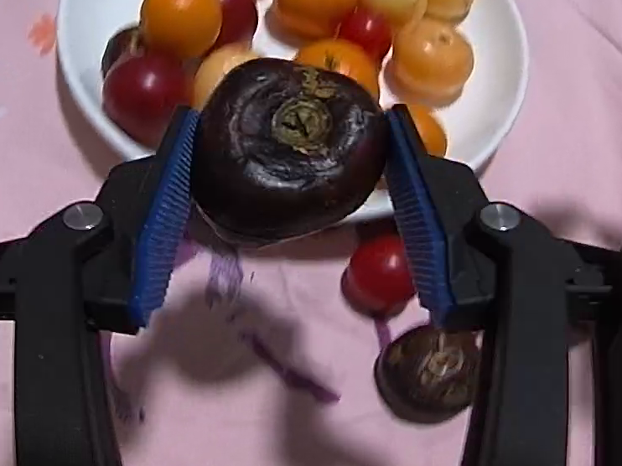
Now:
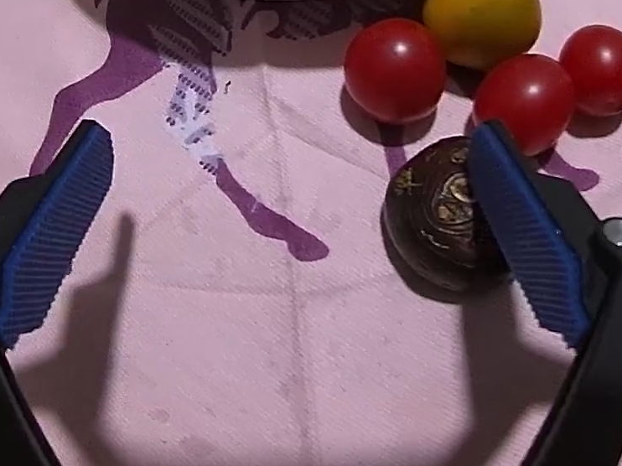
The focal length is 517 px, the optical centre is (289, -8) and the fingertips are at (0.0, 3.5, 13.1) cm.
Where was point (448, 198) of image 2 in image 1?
[428, 368]
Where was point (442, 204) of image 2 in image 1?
[424, 372]
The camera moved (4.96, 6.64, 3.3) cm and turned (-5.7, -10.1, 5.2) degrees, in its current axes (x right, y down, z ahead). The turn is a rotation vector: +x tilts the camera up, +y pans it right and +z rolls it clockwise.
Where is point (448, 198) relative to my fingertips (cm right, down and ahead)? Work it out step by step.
Match in image 1: (428, 368)
Lens distortion: too large to triangulate
Depth by eye ≈ 11.5 cm
Right of the camera ≈ 3.9 cm
Down from the camera ≈ 5.0 cm
Offset = (right, down, depth) − fingertips = (3.9, 5.0, 11.5) − (0.0, 3.5, 13.1) = (3.9, 1.5, -1.6) cm
Between the fingers? maybe
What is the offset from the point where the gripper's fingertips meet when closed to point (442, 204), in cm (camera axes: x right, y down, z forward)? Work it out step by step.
Match in image 1: (424, 372)
Lens distortion: too large to triangulate
Depth by eye ≈ 11.4 cm
Right of the camera ≈ 3.7 cm
Down from the camera ≈ 5.1 cm
Offset = (right, down, depth) − fingertips = (3.7, 5.1, 11.4) − (0.0, 3.5, 13.1) = (3.7, 1.6, -1.7) cm
Between the fingers? maybe
